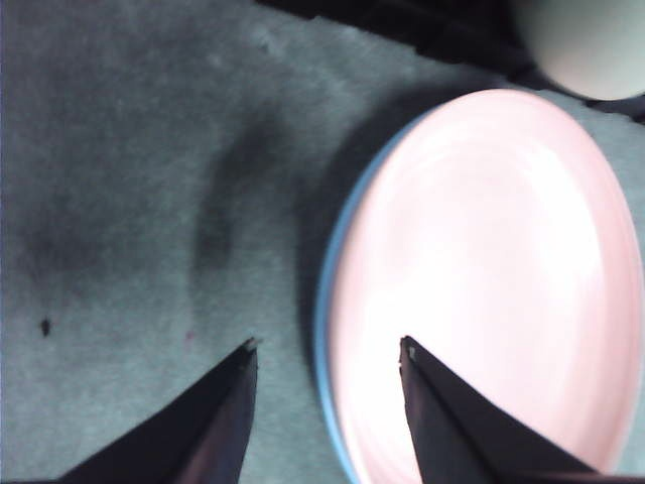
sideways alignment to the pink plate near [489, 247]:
Right by 7.9 centimeters.
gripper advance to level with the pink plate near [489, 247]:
11.1 centimeters.
